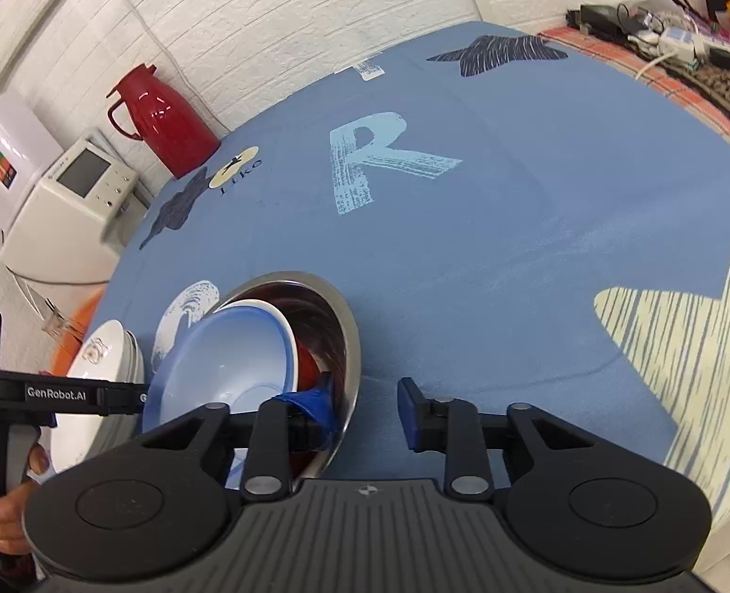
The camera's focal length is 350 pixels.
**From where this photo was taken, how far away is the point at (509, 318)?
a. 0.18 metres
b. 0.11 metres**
a. 0.18 metres

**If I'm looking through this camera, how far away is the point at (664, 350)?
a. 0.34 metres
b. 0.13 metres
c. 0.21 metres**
b. 0.13 metres

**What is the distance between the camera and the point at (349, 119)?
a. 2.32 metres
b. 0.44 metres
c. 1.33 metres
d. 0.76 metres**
b. 0.44 metres

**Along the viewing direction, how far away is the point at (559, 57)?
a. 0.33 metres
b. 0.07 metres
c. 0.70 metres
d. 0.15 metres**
a. 0.33 metres

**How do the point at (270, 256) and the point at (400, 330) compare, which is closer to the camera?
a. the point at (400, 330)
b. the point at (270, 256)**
a. the point at (400, 330)

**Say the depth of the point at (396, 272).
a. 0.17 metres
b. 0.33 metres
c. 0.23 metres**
c. 0.23 metres

